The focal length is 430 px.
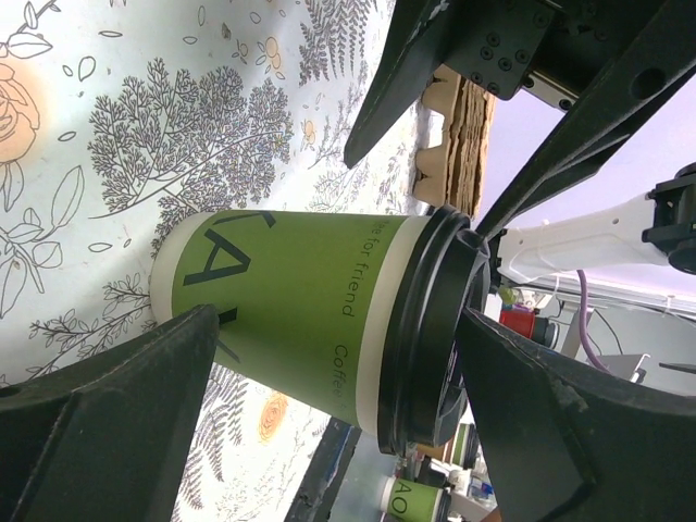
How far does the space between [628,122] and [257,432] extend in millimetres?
260

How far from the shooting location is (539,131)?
2.483 ft

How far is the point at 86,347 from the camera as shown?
14.8 cm

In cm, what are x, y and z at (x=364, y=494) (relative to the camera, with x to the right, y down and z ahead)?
(3.8, 34.0, 62.8)

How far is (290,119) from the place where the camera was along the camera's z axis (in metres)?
0.247

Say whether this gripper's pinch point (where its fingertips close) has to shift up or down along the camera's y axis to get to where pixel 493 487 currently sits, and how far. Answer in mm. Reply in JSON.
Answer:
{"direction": "down", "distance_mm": 42}

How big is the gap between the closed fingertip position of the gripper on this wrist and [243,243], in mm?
44

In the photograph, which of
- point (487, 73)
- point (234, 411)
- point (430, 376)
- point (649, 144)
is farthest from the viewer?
point (649, 144)

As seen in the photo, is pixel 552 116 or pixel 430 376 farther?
pixel 552 116

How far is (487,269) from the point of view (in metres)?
0.159

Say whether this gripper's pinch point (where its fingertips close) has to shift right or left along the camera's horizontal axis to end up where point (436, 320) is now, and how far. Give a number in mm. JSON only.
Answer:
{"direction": "right", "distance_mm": 29}

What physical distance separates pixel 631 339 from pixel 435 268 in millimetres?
1082

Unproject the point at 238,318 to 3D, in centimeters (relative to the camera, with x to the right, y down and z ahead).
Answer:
(-3.5, 1.8, 14.8)

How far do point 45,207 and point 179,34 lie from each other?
8.3cm

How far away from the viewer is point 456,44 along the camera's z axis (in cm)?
20.3

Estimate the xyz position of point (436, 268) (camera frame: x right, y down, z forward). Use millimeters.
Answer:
(29, 1, 127)

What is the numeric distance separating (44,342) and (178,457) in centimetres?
5.9

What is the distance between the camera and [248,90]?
0.206 metres

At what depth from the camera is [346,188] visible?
344 mm

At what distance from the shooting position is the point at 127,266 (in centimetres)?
15.8

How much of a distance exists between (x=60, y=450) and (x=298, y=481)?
0.337 metres

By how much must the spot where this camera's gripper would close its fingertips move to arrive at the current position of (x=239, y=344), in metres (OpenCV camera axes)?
(-0.034, 0.010, 0.001)

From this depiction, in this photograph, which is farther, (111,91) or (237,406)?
(237,406)

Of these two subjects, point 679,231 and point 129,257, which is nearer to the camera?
point 129,257

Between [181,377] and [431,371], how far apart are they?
0.228ft

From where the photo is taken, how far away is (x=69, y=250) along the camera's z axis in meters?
0.136

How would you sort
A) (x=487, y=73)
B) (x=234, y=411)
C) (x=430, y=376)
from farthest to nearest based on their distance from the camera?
1. (x=234, y=411)
2. (x=487, y=73)
3. (x=430, y=376)
